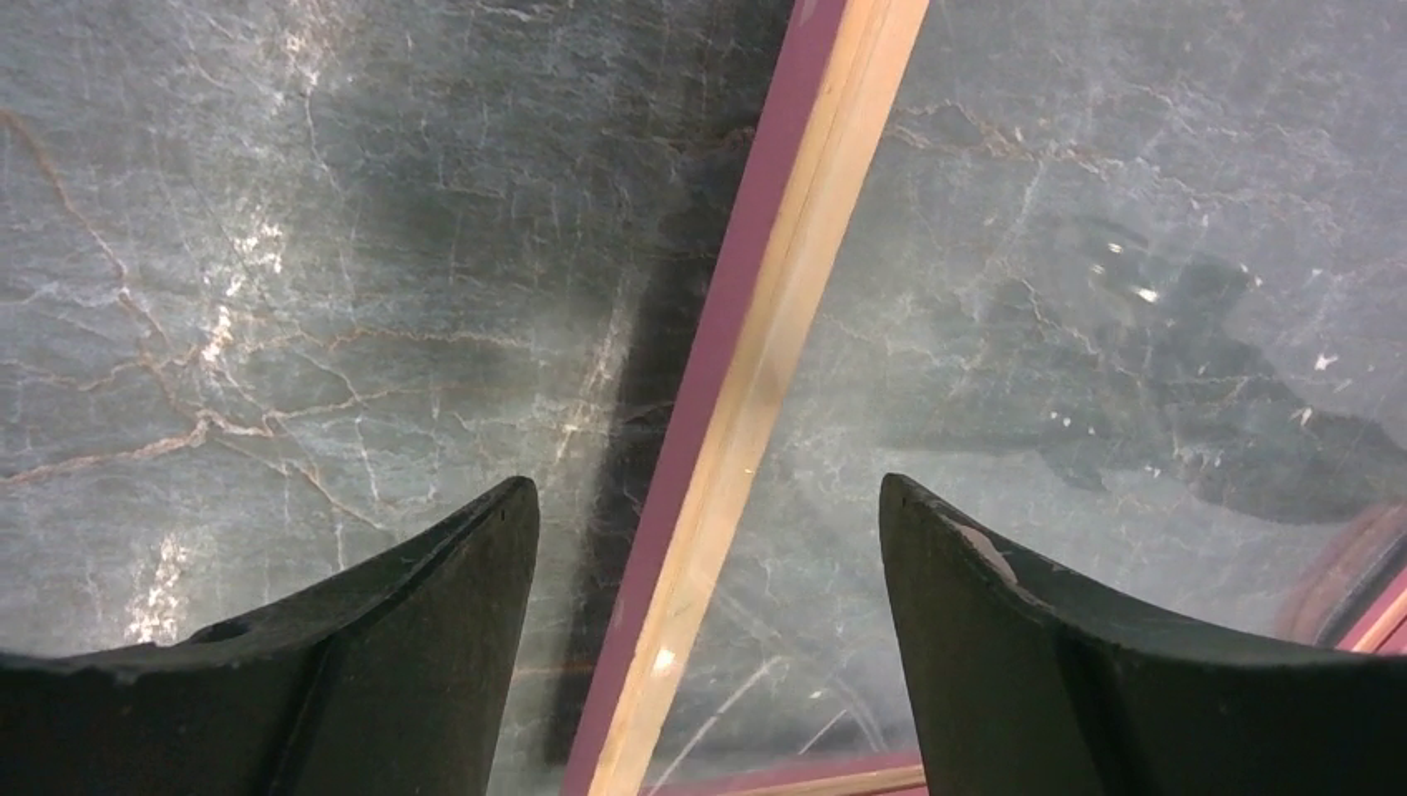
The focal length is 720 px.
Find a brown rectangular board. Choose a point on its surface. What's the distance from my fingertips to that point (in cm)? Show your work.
Where the fingertips would meet: pixel (705, 490), depth ≈ 14.9 cm
Brown rectangular board: pixel (847, 45), depth ≈ 14.4 cm
Ahead = object depth - fingertip depth = 14.4 - 14.9 = -0.5 cm
Right of the fingertips ≈ 2.8 cm
Down from the fingertips ≈ -9.0 cm
Straight-line distance = √(ahead² + right² + down²) = √((-0.5)² + 2.8² + (-9.0)²) = 9.4 cm
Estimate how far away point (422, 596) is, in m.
0.089
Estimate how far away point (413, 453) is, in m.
0.169
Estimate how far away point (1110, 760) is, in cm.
6.2
